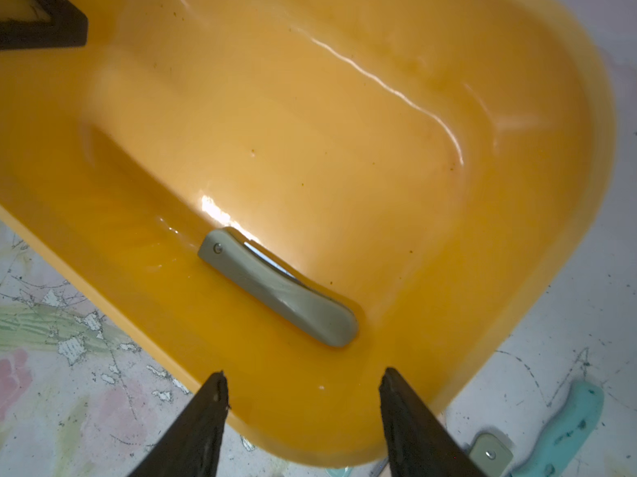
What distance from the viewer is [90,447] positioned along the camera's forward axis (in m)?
0.233

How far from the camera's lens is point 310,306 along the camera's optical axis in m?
0.153

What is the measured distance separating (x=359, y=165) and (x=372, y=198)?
0.019 metres

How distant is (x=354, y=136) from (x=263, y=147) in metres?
0.054

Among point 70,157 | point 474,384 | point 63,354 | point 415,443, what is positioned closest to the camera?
point 415,443

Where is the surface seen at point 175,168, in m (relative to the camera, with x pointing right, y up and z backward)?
(-0.092, 0.042, -0.169)

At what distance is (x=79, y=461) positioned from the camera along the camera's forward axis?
23.2 cm

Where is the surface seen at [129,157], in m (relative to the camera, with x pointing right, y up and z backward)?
(-0.126, 0.050, -0.172)

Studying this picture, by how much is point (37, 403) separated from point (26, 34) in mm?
294

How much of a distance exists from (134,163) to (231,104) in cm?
7.6

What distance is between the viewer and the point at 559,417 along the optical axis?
0.208 m

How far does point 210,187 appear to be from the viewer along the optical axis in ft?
0.550

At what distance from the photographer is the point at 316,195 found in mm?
160

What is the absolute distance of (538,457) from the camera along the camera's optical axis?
0.668ft

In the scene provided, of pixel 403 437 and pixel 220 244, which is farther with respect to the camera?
pixel 220 244

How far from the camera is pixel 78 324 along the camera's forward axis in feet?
0.819

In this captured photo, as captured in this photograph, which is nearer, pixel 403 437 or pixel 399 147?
pixel 403 437
